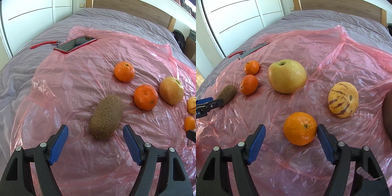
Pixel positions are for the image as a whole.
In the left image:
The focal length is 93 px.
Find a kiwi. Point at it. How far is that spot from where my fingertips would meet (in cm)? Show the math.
Where the fingertips would meet: pixel (94, 126), depth ≈ 13.1 cm
Kiwi: pixel (106, 117), depth ≈ 12.2 cm
Forward = object depth - fingertip depth = 12.2 - 13.1 = -0.9 cm
Right of the fingertips ≈ 1.6 cm
Down from the fingertips ≈ -1.4 cm
Total distance = √(forward² + right² + down²) = √((-0.9)² + 1.6² + (-1.4)²) = 2.3 cm
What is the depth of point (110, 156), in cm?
10.8
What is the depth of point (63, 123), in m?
0.124
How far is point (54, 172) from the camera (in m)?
0.084
